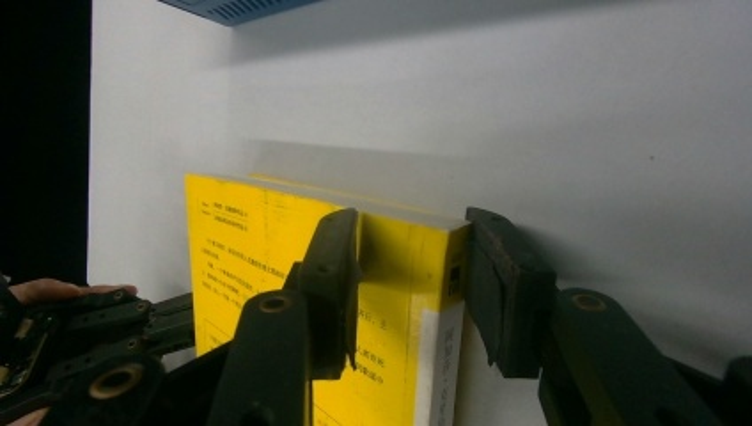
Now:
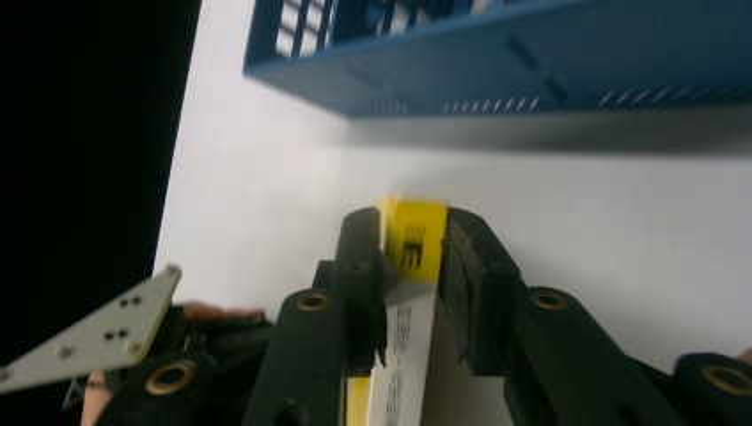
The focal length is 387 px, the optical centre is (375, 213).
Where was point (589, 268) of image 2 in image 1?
[520, 210]
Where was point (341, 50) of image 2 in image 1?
out of view
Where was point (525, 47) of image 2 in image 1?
out of view
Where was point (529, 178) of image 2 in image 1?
[437, 74]
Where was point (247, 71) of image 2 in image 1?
out of view
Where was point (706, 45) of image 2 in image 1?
out of view
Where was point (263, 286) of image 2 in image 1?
[171, 250]
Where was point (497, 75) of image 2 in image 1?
out of view
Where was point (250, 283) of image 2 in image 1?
[160, 246]
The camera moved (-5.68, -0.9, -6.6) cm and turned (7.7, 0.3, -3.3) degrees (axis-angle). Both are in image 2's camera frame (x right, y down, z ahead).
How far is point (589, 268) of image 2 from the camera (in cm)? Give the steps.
In image 1: (520, 210)
Lens distortion: small
Without the rotation = (520, 210) rotated by (-7.7, -0.3, 3.3) degrees = (517, 271)
Disparity in x = 517 − 589 = -72 px
Pixels from centre = 517 − 375 = 142 px
Depth = (focal length × move right − pixels from centre × move ahead) ÷ disparity = (387 × (-5.68) − 142 × (-6.6)) ÷ (-72) = (-2198.16 − (-937.2)) ÷ (-72) = -1260.96 ÷ (-72) = 17.5 cm
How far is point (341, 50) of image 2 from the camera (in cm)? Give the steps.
In image 1: out of view, so can't triangulate
Depth ≈ 17.0 cm
